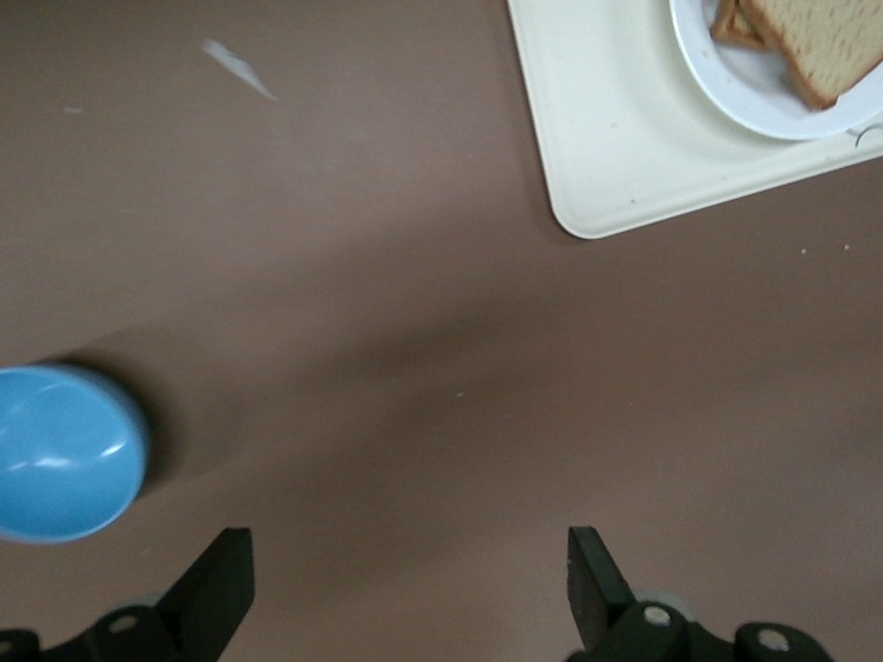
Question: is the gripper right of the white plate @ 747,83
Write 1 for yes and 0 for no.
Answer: 0

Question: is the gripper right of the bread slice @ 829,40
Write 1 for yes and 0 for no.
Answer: 0

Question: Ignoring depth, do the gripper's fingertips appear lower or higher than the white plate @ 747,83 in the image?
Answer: In the image, the gripper's fingertips appear lower than the white plate @ 747,83.

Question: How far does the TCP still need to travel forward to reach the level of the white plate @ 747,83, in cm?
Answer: That'd be 26.1 cm.

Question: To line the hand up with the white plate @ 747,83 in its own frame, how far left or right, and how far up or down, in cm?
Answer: Move the gripper 23.9 cm to the right and 23.4 cm up.

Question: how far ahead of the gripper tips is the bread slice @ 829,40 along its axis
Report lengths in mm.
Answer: About 221 mm.

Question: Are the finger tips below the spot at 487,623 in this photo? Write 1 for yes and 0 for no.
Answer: 0.

